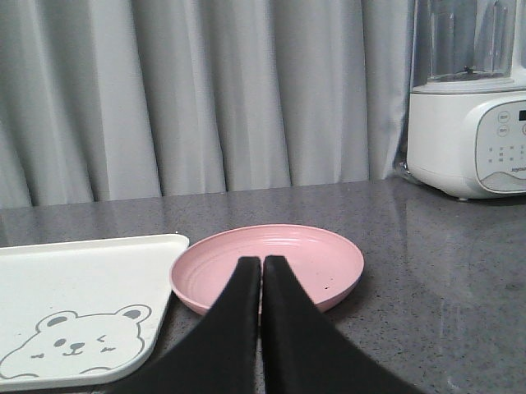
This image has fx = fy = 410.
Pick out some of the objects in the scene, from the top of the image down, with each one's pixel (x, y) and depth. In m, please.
- gray curtain: [107, 99], 0.748 m
- white blender: [467, 130], 0.583 m
- pink plastic bowl: [328, 265], 0.445 m
- white cutting board: [89, 312], 0.394 m

